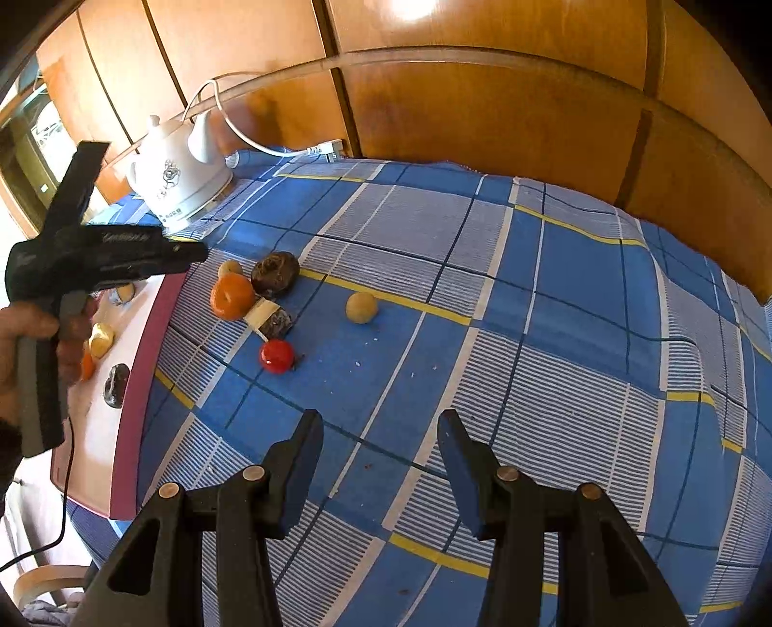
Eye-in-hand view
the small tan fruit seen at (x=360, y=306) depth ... 8.5 inches
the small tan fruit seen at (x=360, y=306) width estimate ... 0.9 inches
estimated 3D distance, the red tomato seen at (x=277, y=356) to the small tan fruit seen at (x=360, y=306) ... 2.8 inches
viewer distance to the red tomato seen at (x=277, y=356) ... 7.9 inches
